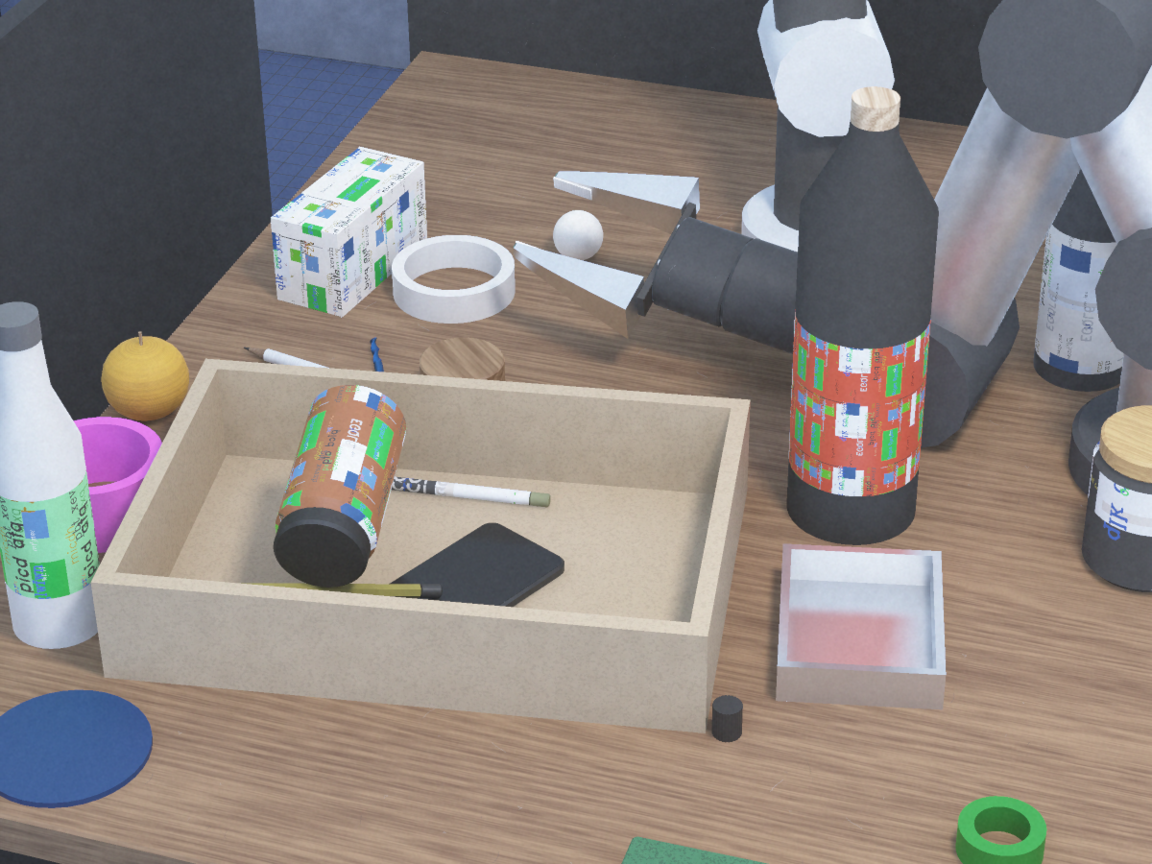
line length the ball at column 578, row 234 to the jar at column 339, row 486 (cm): 48
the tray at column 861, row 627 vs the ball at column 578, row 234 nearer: tray
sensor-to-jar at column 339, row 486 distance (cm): 161
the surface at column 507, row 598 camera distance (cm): 167
